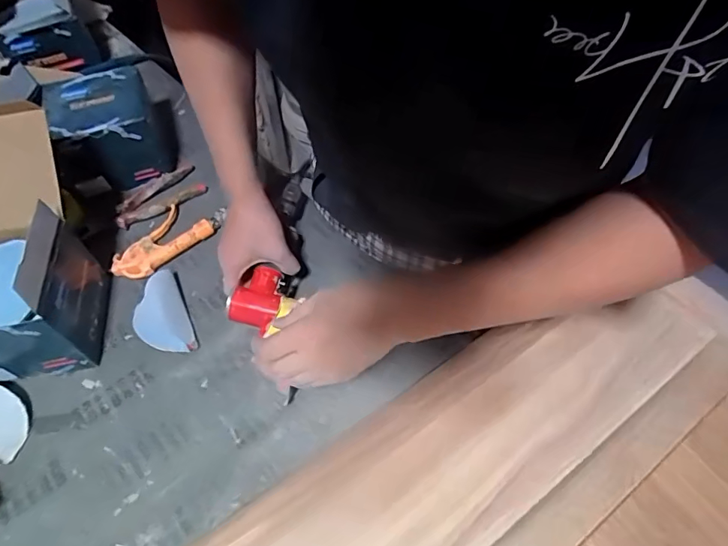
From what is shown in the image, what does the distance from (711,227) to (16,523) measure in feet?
1.985

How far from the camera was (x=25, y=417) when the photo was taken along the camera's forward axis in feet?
1.638

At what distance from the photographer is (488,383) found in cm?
49.2

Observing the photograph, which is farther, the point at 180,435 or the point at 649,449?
the point at 180,435

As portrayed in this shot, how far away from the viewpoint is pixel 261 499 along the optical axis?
1.393ft

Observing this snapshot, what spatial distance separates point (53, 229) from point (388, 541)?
0.458m

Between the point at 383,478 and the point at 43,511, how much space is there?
1.072 feet

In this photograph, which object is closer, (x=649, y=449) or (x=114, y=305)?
(x=649, y=449)

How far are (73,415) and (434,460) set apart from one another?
0.388 metres

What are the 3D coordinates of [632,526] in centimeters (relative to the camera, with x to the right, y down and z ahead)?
(22.9, 21.7, 39.8)

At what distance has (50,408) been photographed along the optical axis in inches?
20.01

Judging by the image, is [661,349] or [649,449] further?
[661,349]

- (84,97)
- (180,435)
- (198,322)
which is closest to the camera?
(180,435)

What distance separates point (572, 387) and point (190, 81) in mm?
484

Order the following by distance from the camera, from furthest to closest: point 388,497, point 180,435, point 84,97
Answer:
point 84,97 > point 180,435 > point 388,497

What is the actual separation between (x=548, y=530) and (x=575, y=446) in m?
0.085

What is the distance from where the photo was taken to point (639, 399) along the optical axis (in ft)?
1.562

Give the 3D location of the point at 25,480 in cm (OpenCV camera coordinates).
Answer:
(-33.6, 20.6, 46.3)

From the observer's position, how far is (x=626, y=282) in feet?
0.975

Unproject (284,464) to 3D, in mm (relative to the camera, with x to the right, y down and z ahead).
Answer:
(-80, 193, 467)

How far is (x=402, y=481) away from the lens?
44.0cm

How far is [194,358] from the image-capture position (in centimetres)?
53.4

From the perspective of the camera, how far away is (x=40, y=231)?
468 mm
